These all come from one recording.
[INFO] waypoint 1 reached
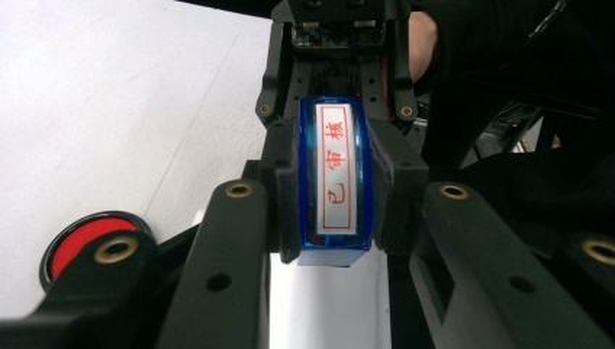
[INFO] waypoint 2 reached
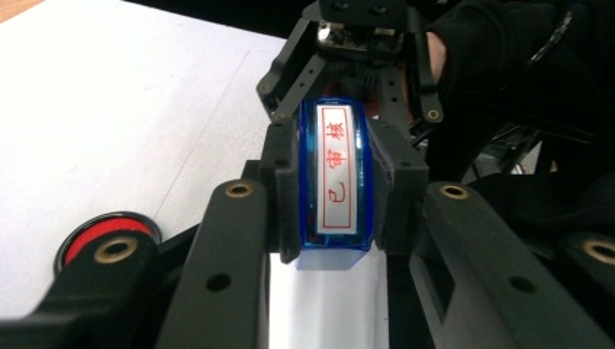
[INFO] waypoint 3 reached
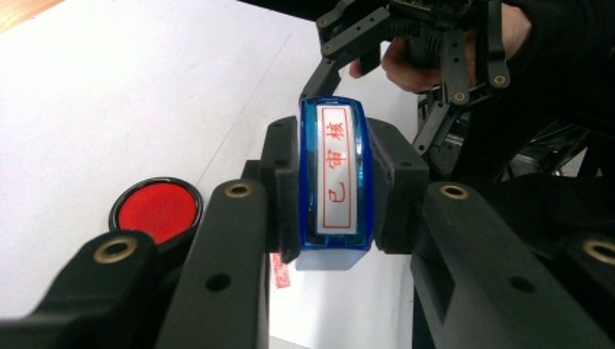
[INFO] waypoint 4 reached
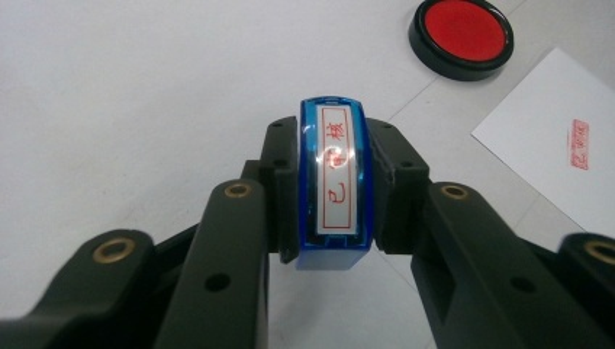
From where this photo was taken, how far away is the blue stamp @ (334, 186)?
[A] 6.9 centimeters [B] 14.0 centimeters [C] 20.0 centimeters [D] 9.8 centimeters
D
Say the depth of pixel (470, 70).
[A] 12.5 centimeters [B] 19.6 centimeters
B
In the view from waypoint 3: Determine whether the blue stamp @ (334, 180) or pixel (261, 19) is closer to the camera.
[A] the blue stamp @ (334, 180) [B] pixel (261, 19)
A
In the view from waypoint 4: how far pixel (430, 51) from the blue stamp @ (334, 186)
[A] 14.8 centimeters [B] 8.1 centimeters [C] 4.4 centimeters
A
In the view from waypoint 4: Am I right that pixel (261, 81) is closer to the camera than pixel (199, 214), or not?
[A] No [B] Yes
A
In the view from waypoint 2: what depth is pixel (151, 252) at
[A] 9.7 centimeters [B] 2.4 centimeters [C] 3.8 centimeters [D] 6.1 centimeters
D
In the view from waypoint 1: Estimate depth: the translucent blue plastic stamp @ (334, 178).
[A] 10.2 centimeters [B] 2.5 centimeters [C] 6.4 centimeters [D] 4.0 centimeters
A
